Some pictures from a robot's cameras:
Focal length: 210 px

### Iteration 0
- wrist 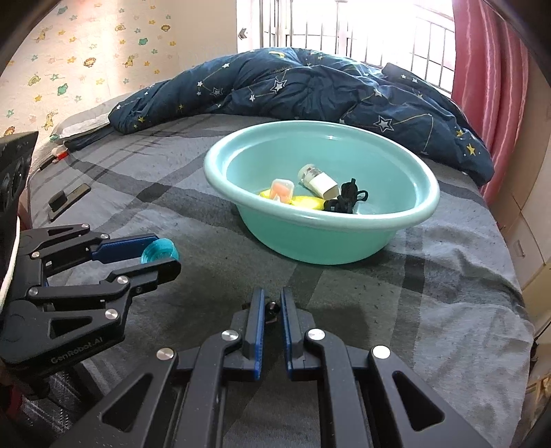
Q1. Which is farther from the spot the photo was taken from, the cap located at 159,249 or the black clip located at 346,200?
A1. The black clip is the farther one.

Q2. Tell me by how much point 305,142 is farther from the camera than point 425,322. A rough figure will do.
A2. It's 162mm farther away.

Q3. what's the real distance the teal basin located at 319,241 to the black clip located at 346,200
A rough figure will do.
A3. approx 122mm


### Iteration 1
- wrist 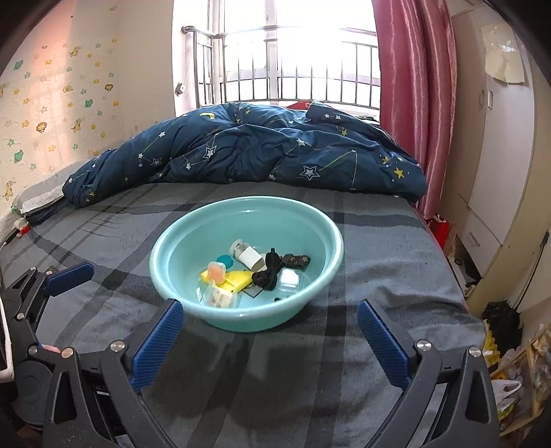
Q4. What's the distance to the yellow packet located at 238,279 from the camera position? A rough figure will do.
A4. It's 335mm away.

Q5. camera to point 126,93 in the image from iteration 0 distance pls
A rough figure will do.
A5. I'd say 819mm.

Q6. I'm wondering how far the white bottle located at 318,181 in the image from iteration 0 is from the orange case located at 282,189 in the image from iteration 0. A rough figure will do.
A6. Straight line: 58mm.

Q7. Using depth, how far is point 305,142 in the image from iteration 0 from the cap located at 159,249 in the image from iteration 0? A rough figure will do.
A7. Just about 279mm.

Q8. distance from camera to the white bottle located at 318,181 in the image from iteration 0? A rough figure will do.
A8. About 291mm from the camera.

